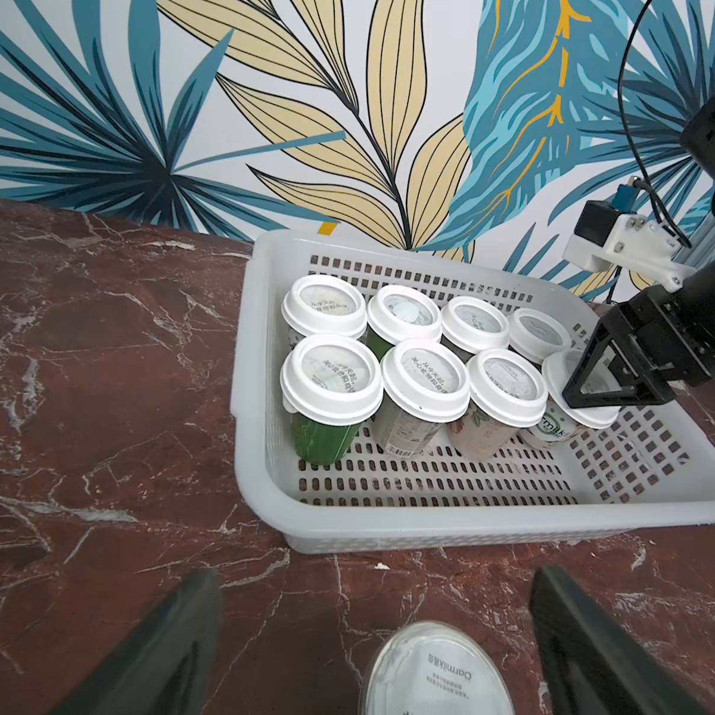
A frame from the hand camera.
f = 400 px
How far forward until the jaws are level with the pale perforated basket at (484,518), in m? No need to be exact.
0.08
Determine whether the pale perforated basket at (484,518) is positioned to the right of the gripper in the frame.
Yes.
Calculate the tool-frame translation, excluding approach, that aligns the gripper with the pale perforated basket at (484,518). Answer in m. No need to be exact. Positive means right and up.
[0.06, -0.07]
